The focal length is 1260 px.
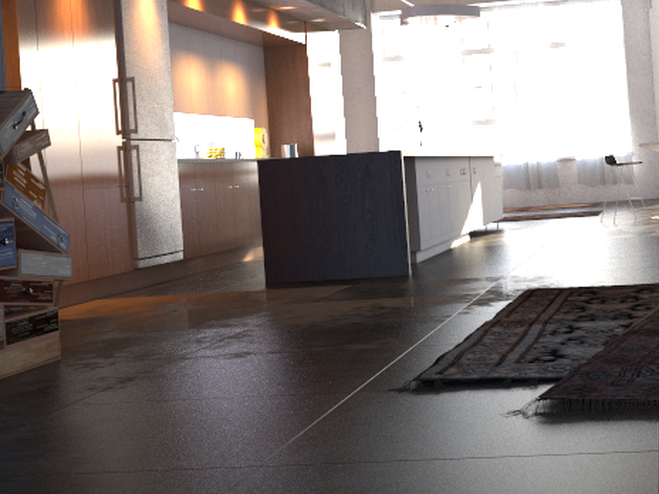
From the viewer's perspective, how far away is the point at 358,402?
442 centimetres

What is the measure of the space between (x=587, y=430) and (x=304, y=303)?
4604 mm

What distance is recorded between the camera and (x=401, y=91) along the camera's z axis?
23.6m

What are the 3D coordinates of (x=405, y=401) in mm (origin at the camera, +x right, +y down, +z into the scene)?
(264, 527, 4358)

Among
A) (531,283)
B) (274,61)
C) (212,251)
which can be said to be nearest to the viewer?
(531,283)

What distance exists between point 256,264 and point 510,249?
8.08 feet

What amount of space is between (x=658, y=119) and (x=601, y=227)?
28.8 feet

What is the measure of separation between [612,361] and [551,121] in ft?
60.9

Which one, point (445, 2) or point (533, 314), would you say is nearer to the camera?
point (533, 314)

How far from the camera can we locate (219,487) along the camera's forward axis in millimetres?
3371

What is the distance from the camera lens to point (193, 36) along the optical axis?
13.3m

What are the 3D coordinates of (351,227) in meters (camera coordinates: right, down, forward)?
(0.17, -0.15, 9.72)

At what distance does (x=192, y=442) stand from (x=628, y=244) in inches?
303

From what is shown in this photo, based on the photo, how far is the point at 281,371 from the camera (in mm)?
5300

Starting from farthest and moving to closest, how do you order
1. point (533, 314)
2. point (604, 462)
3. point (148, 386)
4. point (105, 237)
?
point (105, 237), point (533, 314), point (148, 386), point (604, 462)

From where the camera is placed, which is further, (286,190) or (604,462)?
(286,190)

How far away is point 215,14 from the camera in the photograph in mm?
12349

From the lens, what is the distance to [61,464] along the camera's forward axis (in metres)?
3.85

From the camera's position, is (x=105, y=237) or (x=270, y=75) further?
(x=270, y=75)

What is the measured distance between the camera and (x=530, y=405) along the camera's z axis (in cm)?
398

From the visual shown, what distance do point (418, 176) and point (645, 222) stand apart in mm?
4831

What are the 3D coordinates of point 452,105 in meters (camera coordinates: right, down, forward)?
(2.27, -2.62, 23.20)

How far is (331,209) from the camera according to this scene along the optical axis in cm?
975
